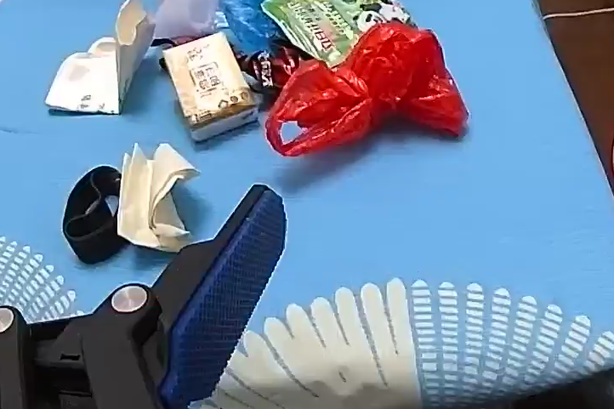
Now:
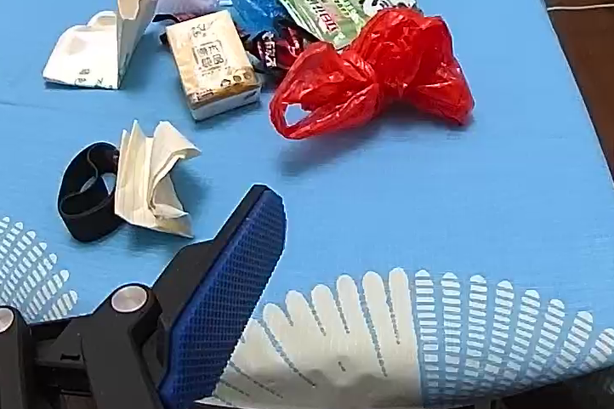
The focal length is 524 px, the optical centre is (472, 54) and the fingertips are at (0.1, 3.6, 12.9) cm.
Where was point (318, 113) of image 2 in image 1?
[313, 130]
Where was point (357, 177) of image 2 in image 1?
[354, 190]
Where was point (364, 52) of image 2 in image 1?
[357, 68]
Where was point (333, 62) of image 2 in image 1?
[326, 79]
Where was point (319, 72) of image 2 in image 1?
[313, 90]
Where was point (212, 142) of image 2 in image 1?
[211, 162]
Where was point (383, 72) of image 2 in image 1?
[377, 87]
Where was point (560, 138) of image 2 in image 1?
[555, 144]
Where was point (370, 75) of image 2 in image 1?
[363, 90]
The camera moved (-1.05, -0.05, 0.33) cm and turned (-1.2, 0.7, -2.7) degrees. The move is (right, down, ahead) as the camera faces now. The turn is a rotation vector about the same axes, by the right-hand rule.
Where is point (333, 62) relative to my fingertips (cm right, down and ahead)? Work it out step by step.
Match in image 1: (326, 79)
Lens distortion: small
Without the rotation = (326, 79) rotated by (1.2, -0.7, 2.7) degrees = (318, 61)
Disparity in x = 318 − 333 = -15 px
Pixels from centre = 318 − 472 = -154 px
Depth = (focal length × move right − pixels from centre × move ahead) ÷ disparity = (524 × (-1.05) − (-154) × 0.33) ÷ (-15) = (-550.2 − (-50.82)) ÷ (-15) = -499.38 ÷ (-15) = 33.3 cm
Right of the camera ≈ -9.0 cm
Down from the camera ≈ 0.5 cm
From the fingertips = (right, down, depth) − fingertips = (-9.0, 0.5, 33.3) − (0.1, 3.6, 12.9) = (-9.1, -3.1, 20.4) cm
Would closing now pinch that exact spot? no
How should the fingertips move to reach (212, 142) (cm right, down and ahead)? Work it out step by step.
Match in image 1: (211, 162)
Lens distortion: too large to triangulate
Estimated depth ≈ 32.4 cm
Right of the camera ≈ -17.8 cm
Down from the camera ≈ 6.0 cm
From the fingertips = (right, down, depth) − fingertips = (-17.8, 6.0, 32.4) − (0.1, 3.6, 12.9) = (-17.9, 2.4, 19.5) cm
Would closing now pinch that exact spot? no
